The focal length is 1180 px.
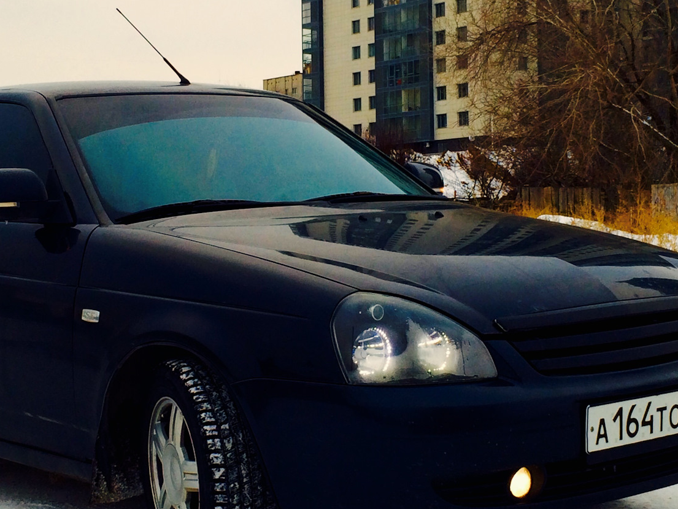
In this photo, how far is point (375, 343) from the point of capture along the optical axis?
3108 millimetres

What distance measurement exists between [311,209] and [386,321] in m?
1.08

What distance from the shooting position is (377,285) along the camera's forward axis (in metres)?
3.19

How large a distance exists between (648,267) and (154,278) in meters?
1.54

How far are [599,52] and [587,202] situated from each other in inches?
162

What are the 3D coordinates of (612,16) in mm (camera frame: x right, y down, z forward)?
(5267, -4592, 22656)

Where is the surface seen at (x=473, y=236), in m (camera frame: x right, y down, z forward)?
(0.44, -0.06, 3.80)

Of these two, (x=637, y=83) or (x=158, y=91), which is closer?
(x=158, y=91)

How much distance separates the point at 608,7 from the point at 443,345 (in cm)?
2076

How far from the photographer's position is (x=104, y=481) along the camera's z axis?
149 inches

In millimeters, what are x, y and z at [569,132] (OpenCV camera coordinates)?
(4276, -2264, 21829)

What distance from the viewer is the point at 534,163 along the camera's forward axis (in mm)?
23966

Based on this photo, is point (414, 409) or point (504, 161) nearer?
point (414, 409)

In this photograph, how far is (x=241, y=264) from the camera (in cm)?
338

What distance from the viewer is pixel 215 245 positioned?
3544 mm

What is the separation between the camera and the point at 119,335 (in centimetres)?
363

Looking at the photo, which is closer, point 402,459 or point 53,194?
point 402,459

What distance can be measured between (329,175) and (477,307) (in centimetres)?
146

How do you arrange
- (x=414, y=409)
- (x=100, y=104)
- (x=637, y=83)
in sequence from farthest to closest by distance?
(x=637, y=83)
(x=100, y=104)
(x=414, y=409)

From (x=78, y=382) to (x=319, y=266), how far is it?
1000 mm

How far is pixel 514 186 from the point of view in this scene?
24.7 metres

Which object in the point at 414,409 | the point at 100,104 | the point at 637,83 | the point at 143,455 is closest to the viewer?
the point at 414,409

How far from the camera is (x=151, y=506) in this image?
3.70 metres
